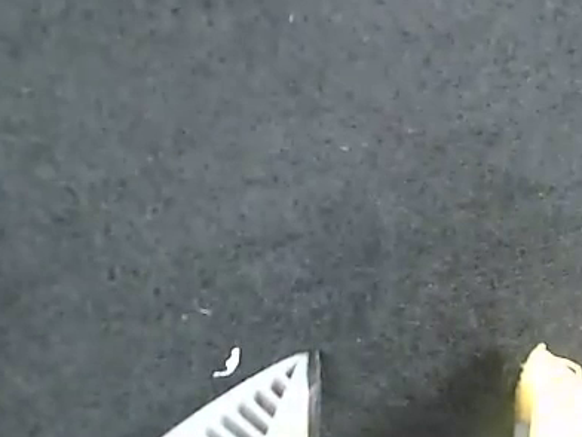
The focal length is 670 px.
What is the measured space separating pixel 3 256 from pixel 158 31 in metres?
0.04

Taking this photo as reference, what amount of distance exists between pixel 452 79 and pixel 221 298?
0.170ft

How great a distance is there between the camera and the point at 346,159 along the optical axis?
4.22 inches

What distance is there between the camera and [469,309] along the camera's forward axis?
12.0 centimetres

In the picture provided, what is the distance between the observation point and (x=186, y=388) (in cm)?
11.0

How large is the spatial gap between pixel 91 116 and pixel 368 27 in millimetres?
44

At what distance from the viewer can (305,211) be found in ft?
0.35

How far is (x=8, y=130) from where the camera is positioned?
100 millimetres

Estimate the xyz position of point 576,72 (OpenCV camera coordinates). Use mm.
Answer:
(50, -25, 114)

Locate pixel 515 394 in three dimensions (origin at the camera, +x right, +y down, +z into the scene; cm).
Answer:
(4.1, 3.2, 12.1)

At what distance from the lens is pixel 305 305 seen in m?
0.11

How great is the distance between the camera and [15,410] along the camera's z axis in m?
0.11

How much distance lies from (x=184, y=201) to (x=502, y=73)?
0.06m

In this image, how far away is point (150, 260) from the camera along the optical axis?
0.10 m

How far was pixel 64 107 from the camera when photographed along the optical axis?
0.10 m

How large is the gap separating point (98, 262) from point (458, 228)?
0.194 ft

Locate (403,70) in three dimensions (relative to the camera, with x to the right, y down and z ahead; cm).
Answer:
(1.8, -2.4, 10.8)
